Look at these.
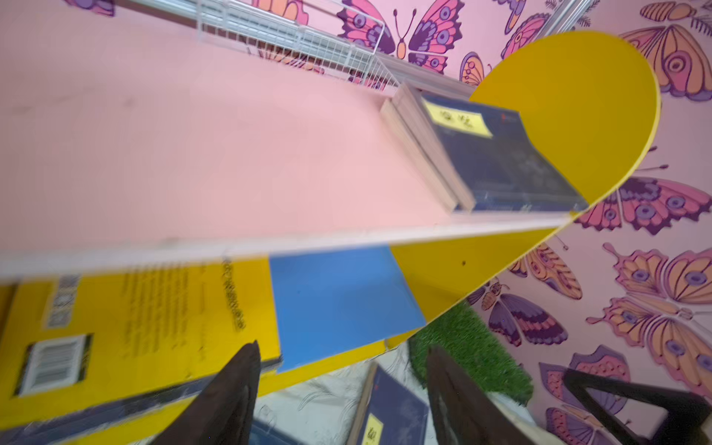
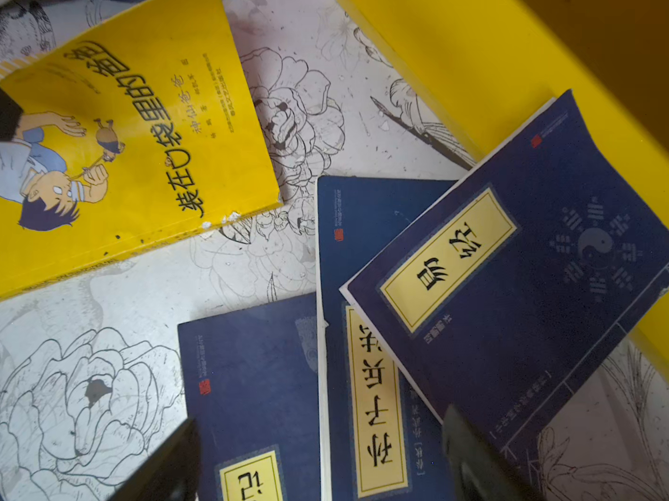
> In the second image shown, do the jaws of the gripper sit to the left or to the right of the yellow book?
right
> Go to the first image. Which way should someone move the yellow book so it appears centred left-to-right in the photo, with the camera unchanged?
right
